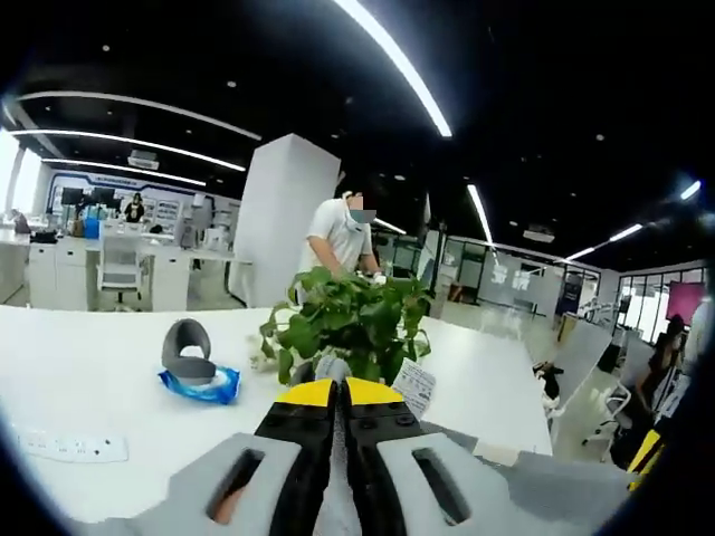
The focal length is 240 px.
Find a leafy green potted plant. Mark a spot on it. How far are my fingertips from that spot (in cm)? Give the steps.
Where the fingertips would meet: pixel (344, 363), depth ≈ 12.4 cm
Leafy green potted plant: pixel (353, 318), depth ≈ 42.0 cm
Forward = object depth - fingertip depth = 42.0 - 12.4 = 29.6 cm
Right of the fingertips ≈ 1.1 cm
Down from the fingertips ≈ 3.4 cm
Distance = √(forward² + right² + down²) = √(29.6² + 1.1² + 3.4²) = 29.8 cm
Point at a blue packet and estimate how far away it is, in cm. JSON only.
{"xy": [221, 390], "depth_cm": 36.7}
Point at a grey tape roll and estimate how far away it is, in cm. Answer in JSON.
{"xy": [194, 371], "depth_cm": 33.3}
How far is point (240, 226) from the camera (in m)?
3.393
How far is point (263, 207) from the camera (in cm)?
305.9
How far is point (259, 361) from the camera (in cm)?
50.3
